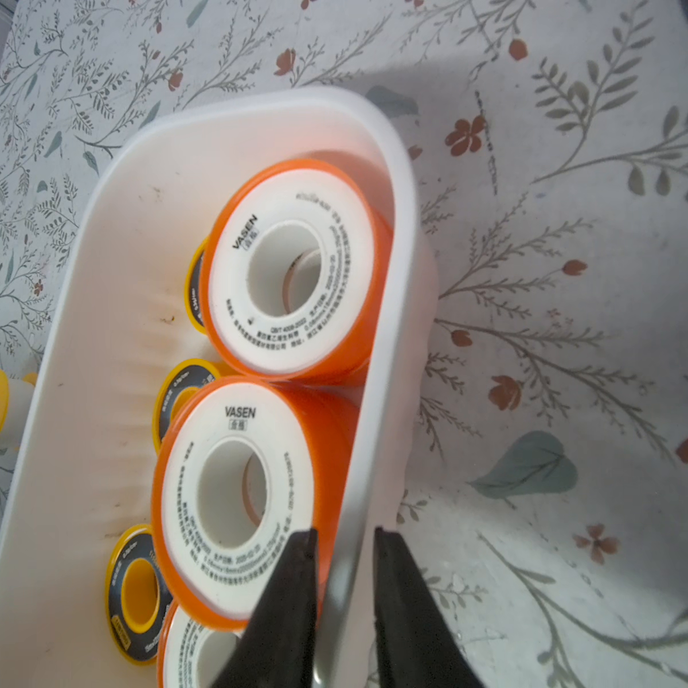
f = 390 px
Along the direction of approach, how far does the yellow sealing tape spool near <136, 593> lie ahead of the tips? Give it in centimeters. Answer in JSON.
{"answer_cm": 5.0}
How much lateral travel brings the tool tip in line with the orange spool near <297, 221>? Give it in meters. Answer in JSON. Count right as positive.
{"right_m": -0.017}
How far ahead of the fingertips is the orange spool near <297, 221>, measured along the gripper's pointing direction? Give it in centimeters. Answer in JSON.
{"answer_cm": 7.2}
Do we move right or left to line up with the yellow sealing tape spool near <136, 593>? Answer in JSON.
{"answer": "left"}
